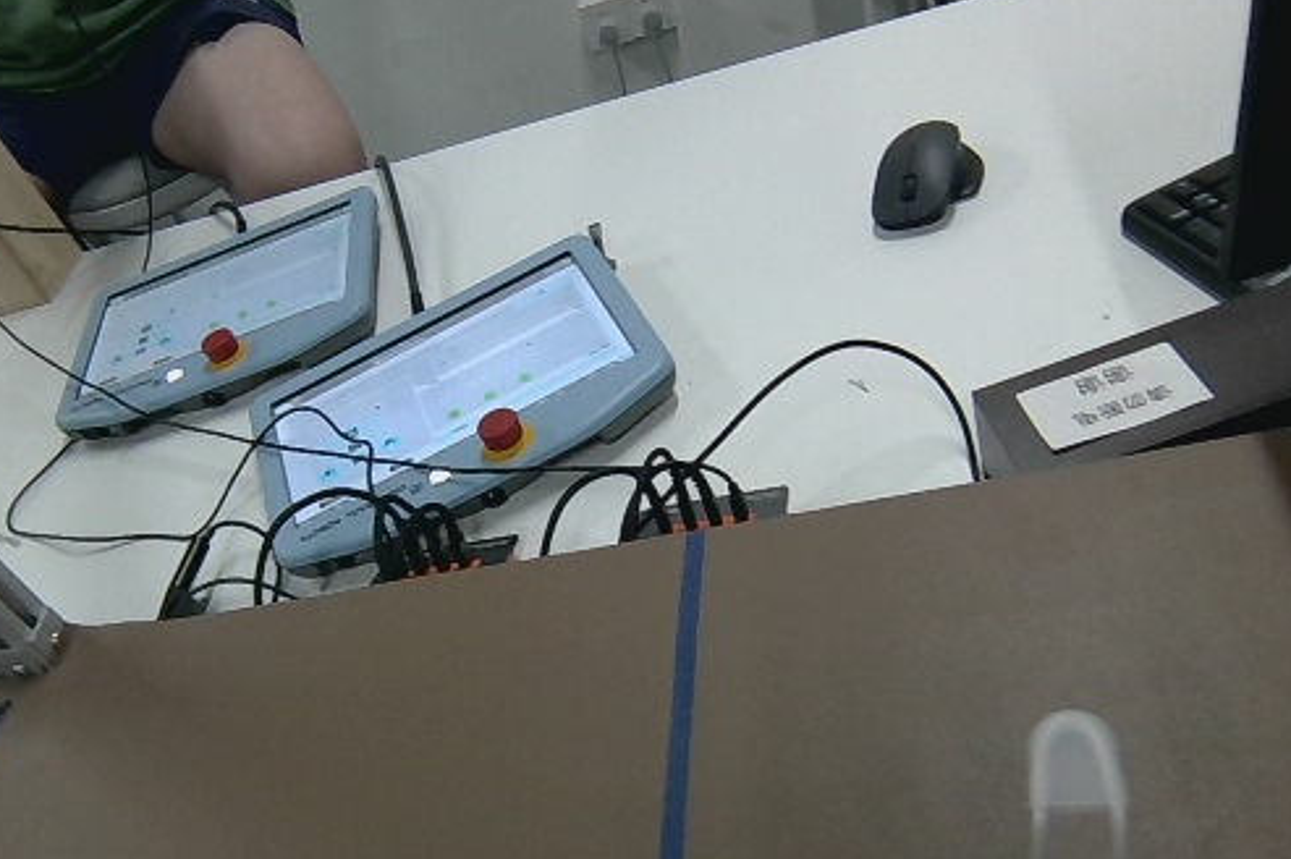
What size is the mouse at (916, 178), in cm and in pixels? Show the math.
Physical size ~ 7.8 cm
Edges: (872, 212), (962, 144)
Apparent size = sqrt((962 - 872)**2 + (212 - 144)**2) = 113 px
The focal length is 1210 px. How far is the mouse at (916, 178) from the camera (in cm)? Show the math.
Distance = focal length * physical size / apparent size = 1210 * 7.8 / 113 = 83.5 cm
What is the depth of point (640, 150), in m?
1.072
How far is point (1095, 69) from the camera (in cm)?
92.3
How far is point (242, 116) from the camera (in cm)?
132.1
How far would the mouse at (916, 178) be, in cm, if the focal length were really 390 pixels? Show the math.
Distance = focal length * physical size / apparent size = 390 * 7.8 / 113 = 26.9 cm
